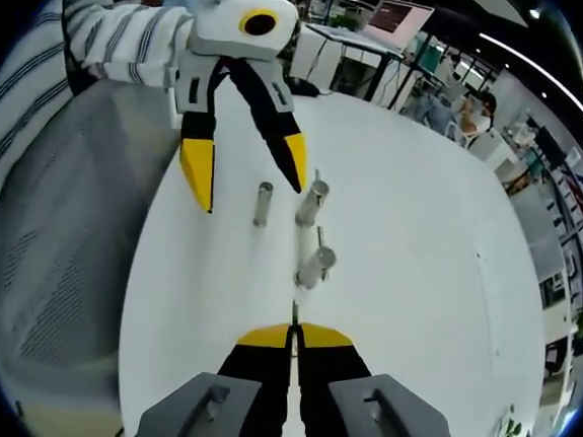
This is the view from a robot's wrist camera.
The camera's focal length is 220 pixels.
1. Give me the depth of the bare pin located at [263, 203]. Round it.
21 cm
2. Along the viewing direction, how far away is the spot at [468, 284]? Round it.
27 cm
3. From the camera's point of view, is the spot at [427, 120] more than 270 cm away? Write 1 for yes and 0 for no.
0
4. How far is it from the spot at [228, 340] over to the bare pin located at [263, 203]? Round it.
14 cm
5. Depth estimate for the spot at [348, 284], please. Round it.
23 cm
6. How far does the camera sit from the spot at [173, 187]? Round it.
25 cm
